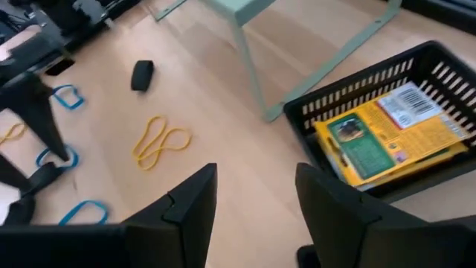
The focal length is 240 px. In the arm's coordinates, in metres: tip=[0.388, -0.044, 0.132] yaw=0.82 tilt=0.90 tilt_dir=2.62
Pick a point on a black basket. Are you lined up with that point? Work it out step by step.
Black basket: pixel (427, 65)
Where the gripper would land, going straight down: (289, 222)
Gap right in the picture ≈ 0.147 m
Gap up in the picture ≈ 0.131 m
Picture right, in the arm's axes = (cos(yaw), sin(yaw)) = (cos(0.82), sin(0.82)) = (0.682, 0.731)
Picture up, in the arm's axes = (-sin(yaw), cos(yaw)) = (-0.731, 0.682)
Move = gap right · picture right + gap up · picture up = 0.147 · (0.682, 0.731) + 0.131 · (-0.731, 0.682) = (0.004, 0.197) m
Goal = tip + move = (0.388, -0.044) + (0.004, 0.197) = (0.392, 0.153) m
Length of the move = √(0.004² + 0.197²) = 0.197 m
Lined up (within 0.02 m)? 0.197 ≥ 0.02, so no
